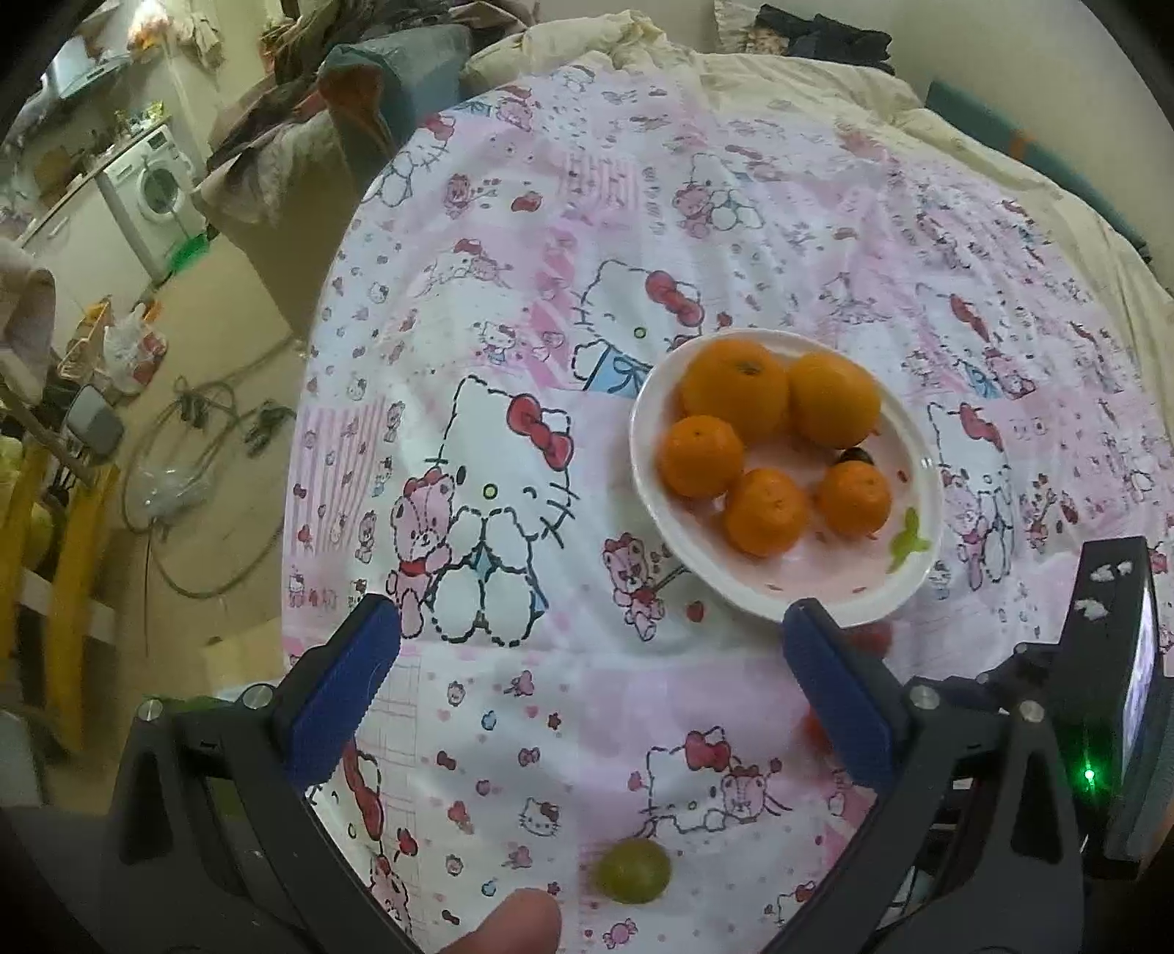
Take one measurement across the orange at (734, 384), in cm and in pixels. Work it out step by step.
Physical span ~ 5.8 cm
Edges: (691, 363), (787, 411)
Span in the image = sqrt((787 - 691)**2 + (411 - 363)**2) = 107 px
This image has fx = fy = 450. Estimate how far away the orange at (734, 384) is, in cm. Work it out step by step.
Distance from the camera = focal length * physical span / span in the image = 450 * 5.8 / 107 = 24.4 cm
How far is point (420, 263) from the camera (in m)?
0.311
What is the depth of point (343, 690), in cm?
7.3
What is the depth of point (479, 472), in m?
0.215
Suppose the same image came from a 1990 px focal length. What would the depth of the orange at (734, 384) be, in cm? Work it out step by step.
Distance from the camera = focal length * physical span / span in the image = 1990 * 5.8 / 107 = 107.9 cm
